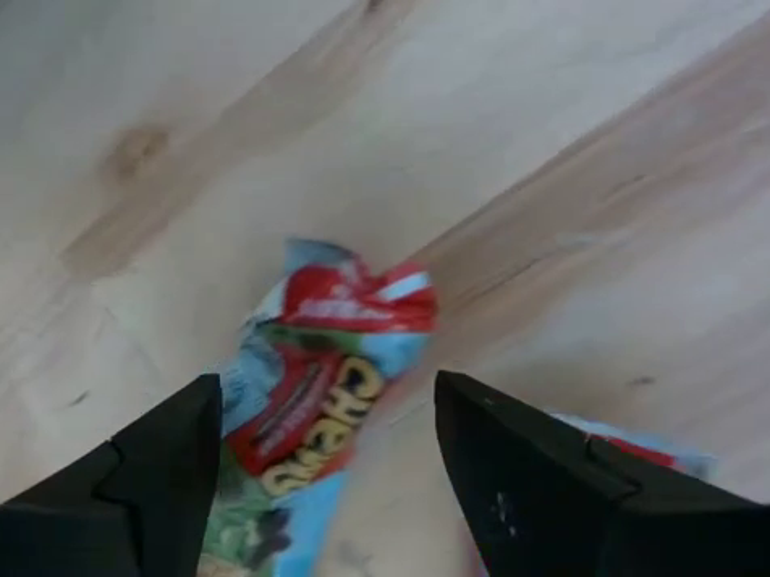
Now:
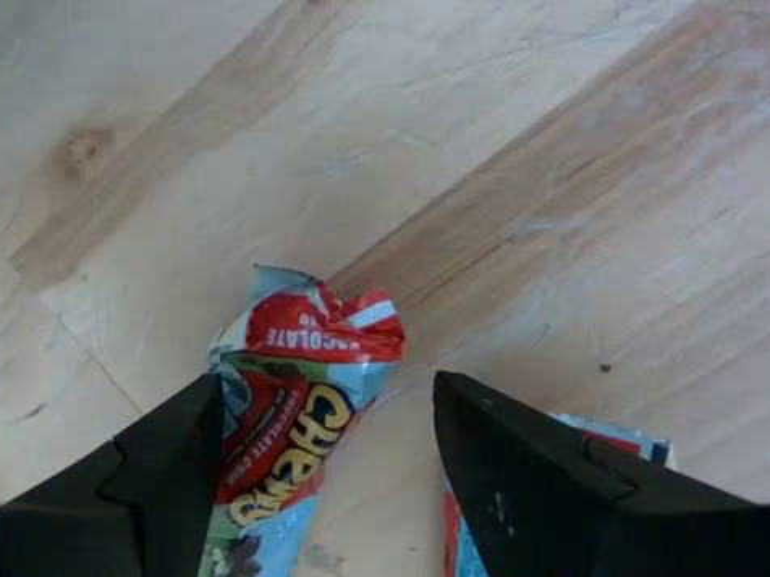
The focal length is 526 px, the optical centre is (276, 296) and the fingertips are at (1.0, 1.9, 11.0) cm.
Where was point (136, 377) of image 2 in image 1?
[180, 367]
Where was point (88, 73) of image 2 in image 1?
[146, 76]
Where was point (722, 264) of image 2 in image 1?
[766, 285]
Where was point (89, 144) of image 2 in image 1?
[144, 144]
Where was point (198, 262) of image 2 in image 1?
[246, 259]
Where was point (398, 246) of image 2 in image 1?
[440, 254]
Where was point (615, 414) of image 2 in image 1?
[654, 427]
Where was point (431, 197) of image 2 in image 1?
[477, 207]
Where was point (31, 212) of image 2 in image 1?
[84, 210]
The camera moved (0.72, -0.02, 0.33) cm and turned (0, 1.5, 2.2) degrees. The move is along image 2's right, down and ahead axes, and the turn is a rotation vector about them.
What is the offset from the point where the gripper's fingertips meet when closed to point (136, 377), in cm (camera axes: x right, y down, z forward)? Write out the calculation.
Match in image 1: (180, 367)
Lens distortion: small
Without the rotation = (180, 367) rotated by (0, -1.5, -2.2) degrees = (169, 371)
Shift in x = 169 - 136 = 33 px
Pixels from centre = 169 - 276 = -107 px
Depth = (focal length × move right - pixels from centre × move ahead) / shift = (526 × 0.72 - (-107) × 0.33) / 33 = (378.72 - (-35.31)) / 33 = 414.03 / 33 = 12.5 cm
Right of the camera = (x - centre x) × depth / focal length = (136 - 276) × 12.5 / 526 = -3.3 cm
Down from the camera = (y - centre y) × depth / focal length = (377 - 296) × 12.5 / 526 = 1.9 cm
Offset = (right, down, depth) - fingertips = (-3.3, 1.9, 12.5) - (1.0, 1.9, 11.0) = (-4.3, 0.0, 1.5) cm
If I closed now, would that point be between the fingertips? maybe
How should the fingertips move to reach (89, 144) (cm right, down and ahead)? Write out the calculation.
Match in image 1: (144, 144)
Lens distortion: small
Without the rotation = (144, 144) rotated by (0, -1.5, -2.2) degrees = (123, 148)
Shift in x = 123 - 89 = 34 px
Pixels from centre = 123 - 276 = -153 px
Depth = (focal length × move right - pixels from centre × move ahead) / shift = (526 × 0.72 - (-153) × 0.33) / 34 = (378.72 - (-50.49)) / 34 = 429.21 / 34 = 12.6 cm
Right of the camera = (x - centre x) × depth / focal length = (89 - 276) × 12.6 / 526 = -4.5 cm
Down from the camera = (y - centre y) × depth / focal length = (144 - 296) × 12.6 / 526 = -3.6 cm
Offset = (right, down, depth) - fingertips = (-4.5, -3.6, 12.6) - (1.0, 1.9, 11.0) = (-5.5, -5.5, 1.6) cm
If I closed now, would that point be between the fingertips? no
